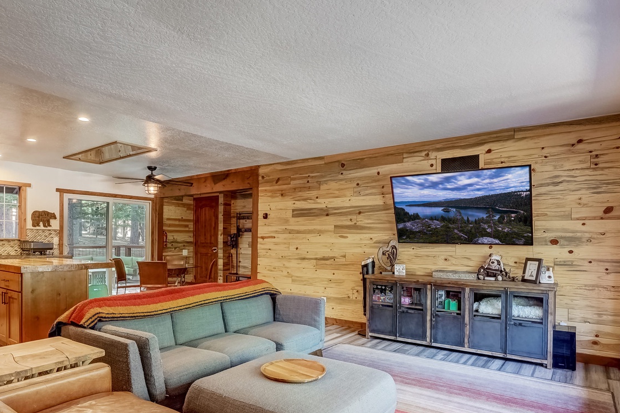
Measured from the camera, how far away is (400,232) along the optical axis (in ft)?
17.5

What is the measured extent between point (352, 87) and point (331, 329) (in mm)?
3420

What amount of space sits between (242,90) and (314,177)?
303 cm

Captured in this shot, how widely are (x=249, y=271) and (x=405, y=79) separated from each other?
6.95 meters

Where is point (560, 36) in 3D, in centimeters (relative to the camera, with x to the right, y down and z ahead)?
(144, -97, 259)

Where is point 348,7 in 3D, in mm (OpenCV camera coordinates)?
(190, -1007, 2227)

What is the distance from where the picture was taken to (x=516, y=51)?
9.09 ft

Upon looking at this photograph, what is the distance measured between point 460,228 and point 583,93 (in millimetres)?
1823

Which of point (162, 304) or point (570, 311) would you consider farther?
point (570, 311)

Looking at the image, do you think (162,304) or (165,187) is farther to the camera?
(165,187)

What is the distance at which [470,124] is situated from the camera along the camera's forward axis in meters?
4.47

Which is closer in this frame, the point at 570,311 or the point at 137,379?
the point at 137,379

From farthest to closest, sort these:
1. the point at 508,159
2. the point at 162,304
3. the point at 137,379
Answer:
the point at 508,159
the point at 162,304
the point at 137,379

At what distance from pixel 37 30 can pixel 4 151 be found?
4.45 meters

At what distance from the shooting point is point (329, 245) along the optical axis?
6.04 metres

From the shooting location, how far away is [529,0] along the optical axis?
2220 millimetres

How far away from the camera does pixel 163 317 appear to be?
3.02 m

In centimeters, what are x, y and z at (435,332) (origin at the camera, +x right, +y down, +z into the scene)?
(141, 145, 468)

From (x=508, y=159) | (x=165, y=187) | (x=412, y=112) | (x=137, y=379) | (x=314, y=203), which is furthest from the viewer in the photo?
(x=165, y=187)

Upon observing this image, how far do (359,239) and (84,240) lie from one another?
5.44m

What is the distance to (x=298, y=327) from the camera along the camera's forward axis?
144 inches

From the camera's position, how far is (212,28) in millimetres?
2399

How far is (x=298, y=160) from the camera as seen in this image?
255 inches
